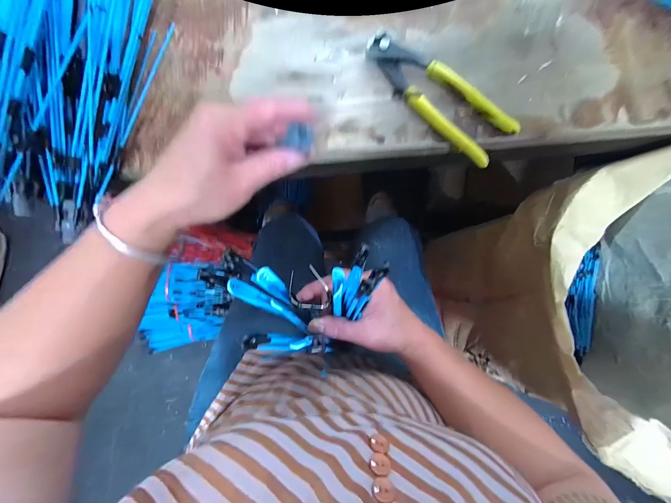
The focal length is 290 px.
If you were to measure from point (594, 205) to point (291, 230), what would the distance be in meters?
0.381

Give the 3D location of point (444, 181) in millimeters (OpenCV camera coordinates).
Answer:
(324, -208, 855)

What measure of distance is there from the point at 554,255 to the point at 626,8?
0.280m

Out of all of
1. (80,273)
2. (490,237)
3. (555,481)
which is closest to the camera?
(80,273)

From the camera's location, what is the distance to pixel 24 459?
0.186 m

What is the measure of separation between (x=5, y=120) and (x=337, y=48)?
0.956ft

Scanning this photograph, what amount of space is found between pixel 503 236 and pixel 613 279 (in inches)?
16.23

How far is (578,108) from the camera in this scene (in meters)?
0.286

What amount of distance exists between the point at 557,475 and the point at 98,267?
0.382m

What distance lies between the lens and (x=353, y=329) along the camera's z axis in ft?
0.864

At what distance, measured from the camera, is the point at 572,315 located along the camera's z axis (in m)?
0.704

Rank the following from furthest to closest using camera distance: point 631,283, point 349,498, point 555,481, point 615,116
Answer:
point 631,283
point 615,116
point 555,481
point 349,498

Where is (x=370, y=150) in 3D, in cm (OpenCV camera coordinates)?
(3.5, -10.0, 28.7)

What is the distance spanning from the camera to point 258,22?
306 mm

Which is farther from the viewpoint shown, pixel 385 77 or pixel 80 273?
pixel 385 77

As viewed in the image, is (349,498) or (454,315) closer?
(349,498)

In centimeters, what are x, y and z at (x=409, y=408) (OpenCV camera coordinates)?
(7.1, 15.0, 27.5)

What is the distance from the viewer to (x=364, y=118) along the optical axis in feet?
0.951

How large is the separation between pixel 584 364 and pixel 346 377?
29.52 inches

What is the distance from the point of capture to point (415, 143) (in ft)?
0.930

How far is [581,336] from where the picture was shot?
0.696 meters

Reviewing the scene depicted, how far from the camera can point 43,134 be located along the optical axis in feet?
0.784

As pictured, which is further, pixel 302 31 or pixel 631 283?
pixel 631 283
